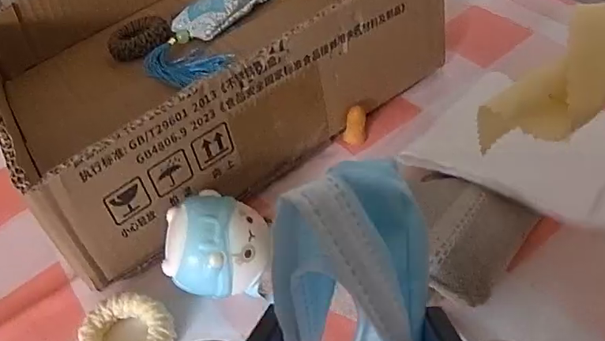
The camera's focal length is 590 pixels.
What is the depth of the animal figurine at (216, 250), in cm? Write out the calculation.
True size: about 4.6 cm
Edges: (216, 298), (218, 193)
Size in the image = sqrt((218 - 216)^2 + (298 - 193)^2) = 105 px
Depth = focal length * true size / size in the image = 590 * 4.6 / 105 = 25.8 cm
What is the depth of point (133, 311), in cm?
25.1
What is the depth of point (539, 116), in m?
0.19
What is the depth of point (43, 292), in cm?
27.4
